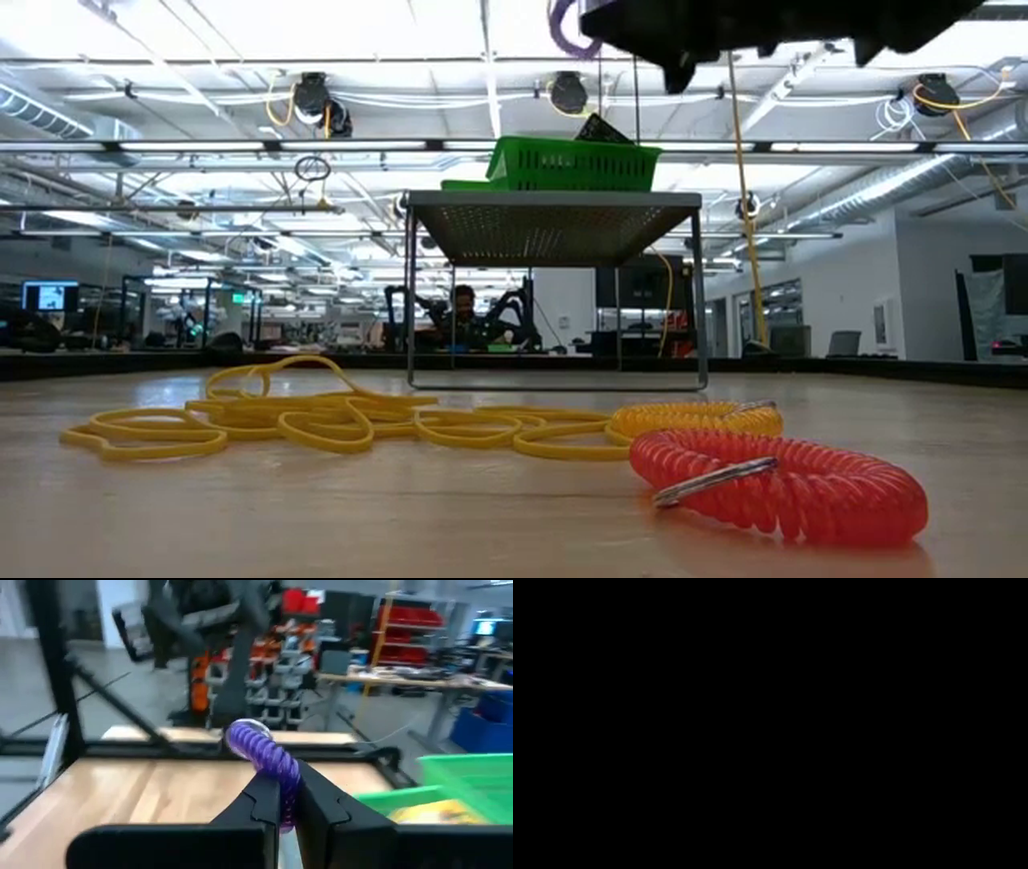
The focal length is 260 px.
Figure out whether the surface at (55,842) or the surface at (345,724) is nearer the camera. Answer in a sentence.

Pretty sure it's the surface at (55,842).

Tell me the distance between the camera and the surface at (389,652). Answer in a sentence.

It's 444 cm away.

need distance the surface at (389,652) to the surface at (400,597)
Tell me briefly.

Around 101 cm.

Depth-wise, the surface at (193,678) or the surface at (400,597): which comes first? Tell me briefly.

The surface at (193,678).

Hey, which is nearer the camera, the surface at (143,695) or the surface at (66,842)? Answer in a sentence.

The surface at (66,842) is in front.

